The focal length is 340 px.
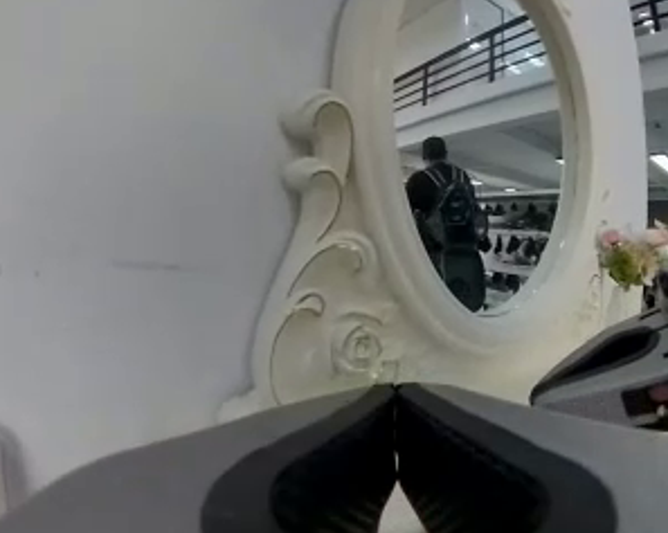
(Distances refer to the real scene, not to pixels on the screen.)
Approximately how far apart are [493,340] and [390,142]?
0.292 m

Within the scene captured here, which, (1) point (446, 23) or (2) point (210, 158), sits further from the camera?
(1) point (446, 23)

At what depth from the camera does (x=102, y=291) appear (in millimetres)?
275

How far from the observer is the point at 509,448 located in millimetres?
68

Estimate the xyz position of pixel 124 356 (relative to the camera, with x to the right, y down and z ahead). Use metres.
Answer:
(-0.187, 0.083, 0.288)

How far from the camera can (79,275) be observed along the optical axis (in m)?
0.265

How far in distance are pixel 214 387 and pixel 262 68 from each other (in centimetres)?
31.2

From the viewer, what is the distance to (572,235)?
51.9 cm

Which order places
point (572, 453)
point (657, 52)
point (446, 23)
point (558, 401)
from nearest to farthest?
point (572, 453) < point (558, 401) < point (446, 23) < point (657, 52)

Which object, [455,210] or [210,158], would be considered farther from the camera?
[455,210]

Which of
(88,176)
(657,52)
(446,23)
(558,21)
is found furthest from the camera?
(657,52)

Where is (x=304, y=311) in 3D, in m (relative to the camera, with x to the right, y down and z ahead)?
(-0.026, 0.040, 0.308)

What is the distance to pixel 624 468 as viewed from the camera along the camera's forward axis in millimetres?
50

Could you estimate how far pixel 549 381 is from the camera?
7.82 inches

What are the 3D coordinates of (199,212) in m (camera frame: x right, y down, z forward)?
(-0.123, -0.047, 0.300)

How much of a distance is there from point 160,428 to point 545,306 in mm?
539

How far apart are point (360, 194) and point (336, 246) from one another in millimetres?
54

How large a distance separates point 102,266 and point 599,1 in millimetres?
1137

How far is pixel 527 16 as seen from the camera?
17.88 inches

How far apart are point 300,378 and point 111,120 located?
282 mm

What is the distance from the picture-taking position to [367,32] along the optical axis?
288 mm

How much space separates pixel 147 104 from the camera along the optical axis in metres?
0.267

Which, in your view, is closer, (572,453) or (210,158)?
(572,453)
